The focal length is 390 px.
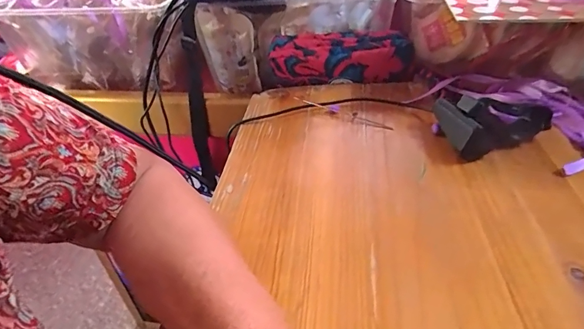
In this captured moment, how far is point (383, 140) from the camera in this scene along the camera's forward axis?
1.326ft

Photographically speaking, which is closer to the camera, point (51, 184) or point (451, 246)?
point (51, 184)

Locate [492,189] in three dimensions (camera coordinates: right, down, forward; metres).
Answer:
(0.168, 0.021, 0.324)

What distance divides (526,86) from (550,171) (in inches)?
5.73

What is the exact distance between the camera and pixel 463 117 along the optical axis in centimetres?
36.0

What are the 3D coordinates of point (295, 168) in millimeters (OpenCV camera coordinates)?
(3, 4, 370)

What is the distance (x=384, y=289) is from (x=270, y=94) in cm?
31.3

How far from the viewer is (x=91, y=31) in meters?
0.58

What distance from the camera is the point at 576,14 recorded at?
0.38 meters

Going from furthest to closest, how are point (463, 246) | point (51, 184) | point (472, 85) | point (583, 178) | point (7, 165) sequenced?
point (472, 85)
point (583, 178)
point (463, 246)
point (51, 184)
point (7, 165)

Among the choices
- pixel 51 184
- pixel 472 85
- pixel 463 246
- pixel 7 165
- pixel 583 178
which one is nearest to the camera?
pixel 7 165

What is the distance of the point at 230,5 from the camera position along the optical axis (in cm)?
53.9

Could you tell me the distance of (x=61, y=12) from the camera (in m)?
0.56

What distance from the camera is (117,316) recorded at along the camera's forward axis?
3.597ft

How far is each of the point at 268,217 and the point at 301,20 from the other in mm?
335

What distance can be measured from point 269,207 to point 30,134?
0.18 metres

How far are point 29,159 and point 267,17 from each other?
0.39 metres

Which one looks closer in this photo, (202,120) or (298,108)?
(298,108)

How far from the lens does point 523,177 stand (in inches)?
13.23

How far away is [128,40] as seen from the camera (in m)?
0.56

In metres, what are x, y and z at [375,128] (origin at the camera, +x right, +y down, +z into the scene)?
(0.090, -0.039, 0.417)

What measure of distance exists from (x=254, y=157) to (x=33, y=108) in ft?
0.69

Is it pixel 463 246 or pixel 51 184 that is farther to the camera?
pixel 463 246
